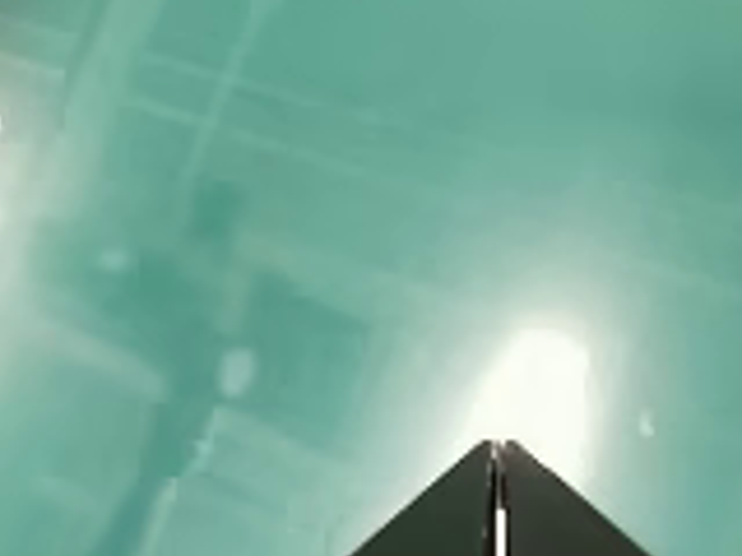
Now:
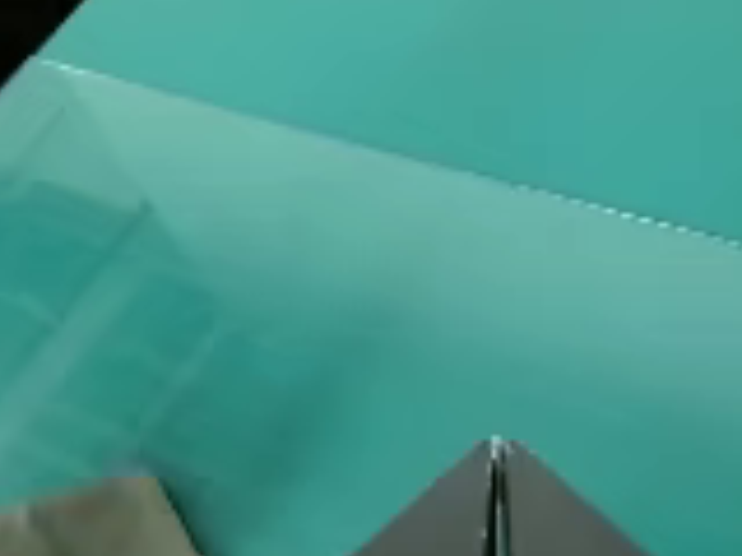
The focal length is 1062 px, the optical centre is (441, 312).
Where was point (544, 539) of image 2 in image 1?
on the gripper
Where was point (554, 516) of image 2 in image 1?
on the gripper
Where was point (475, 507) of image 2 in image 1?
on the gripper
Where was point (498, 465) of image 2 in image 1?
on the gripper
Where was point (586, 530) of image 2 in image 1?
on the gripper
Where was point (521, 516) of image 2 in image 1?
on the gripper
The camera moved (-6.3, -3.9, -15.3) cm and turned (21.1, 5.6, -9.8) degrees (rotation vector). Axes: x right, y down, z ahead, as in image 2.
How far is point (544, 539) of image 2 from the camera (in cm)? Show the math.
Match in image 1: it moves with the camera, so can't triangulate
Depth by eye: about 13.0 cm
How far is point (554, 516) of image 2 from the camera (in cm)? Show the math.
Match in image 1: it moves with the camera, so can't triangulate
Depth by eye: about 13.7 cm
